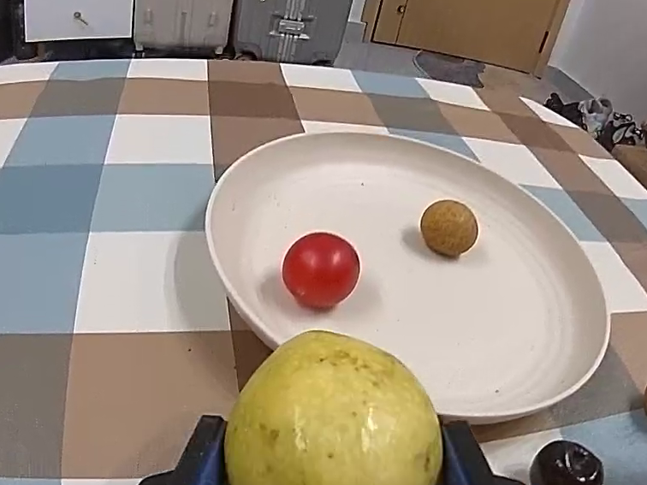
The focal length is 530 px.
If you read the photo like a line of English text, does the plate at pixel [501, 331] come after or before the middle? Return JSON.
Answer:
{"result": "after"}
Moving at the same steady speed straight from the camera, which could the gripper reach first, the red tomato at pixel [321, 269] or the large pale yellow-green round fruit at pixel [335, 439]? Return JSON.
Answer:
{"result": "the large pale yellow-green round fruit"}
